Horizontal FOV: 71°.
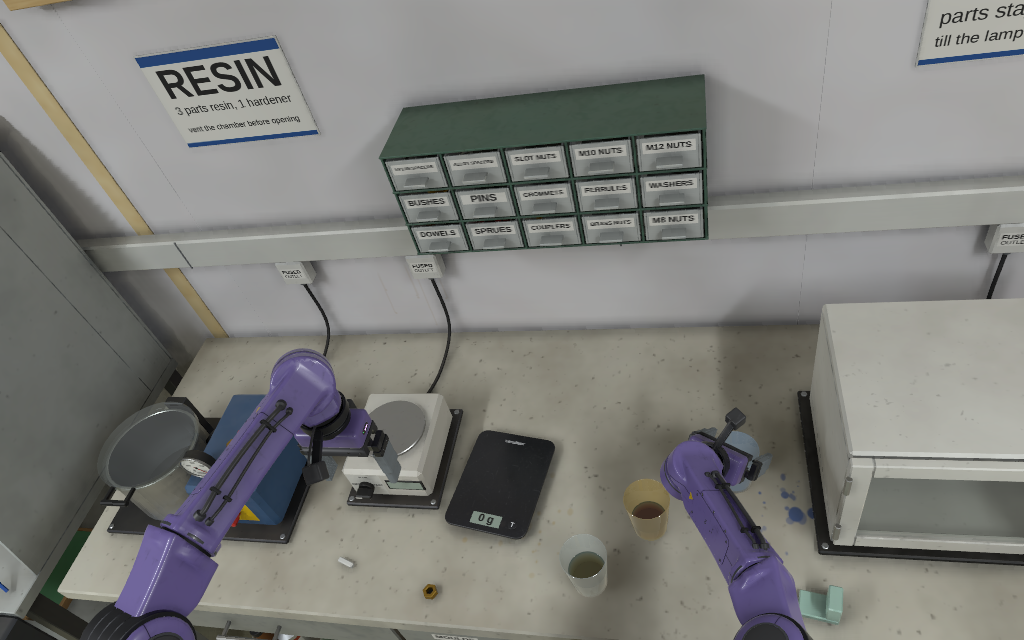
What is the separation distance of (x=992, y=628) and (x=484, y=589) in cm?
79.9

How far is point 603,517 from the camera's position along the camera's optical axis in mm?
1329

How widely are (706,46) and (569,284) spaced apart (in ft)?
1.945

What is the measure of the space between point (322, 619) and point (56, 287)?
3.160ft

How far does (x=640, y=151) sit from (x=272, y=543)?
40.97 inches

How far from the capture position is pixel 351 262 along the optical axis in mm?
1633

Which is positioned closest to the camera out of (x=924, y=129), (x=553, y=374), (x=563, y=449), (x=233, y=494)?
(x=233, y=494)

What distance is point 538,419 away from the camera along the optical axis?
151.5 centimetres

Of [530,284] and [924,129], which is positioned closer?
[924,129]

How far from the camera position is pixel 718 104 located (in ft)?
3.957

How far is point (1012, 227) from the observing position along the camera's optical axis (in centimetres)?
124.4

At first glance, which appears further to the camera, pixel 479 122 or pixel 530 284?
pixel 530 284

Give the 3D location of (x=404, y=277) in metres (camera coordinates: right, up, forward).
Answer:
(-0.247, 0.098, 1.642)

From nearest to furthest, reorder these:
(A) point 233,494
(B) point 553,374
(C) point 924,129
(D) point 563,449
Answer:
(A) point 233,494, (C) point 924,129, (D) point 563,449, (B) point 553,374

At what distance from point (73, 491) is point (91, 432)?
0.452 feet

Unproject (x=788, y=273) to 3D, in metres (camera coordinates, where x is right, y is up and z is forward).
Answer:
(0.561, 0.094, 1.452)

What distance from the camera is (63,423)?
63.67 inches

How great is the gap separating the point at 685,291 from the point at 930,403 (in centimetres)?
57.7

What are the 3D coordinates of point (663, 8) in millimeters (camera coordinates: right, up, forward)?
(234, 481, 1104)

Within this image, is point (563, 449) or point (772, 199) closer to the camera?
point (772, 199)

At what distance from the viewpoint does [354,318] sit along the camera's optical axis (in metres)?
1.780

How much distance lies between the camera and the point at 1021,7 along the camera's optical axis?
101.9 centimetres

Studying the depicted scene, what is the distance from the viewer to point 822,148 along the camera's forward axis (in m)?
1.235
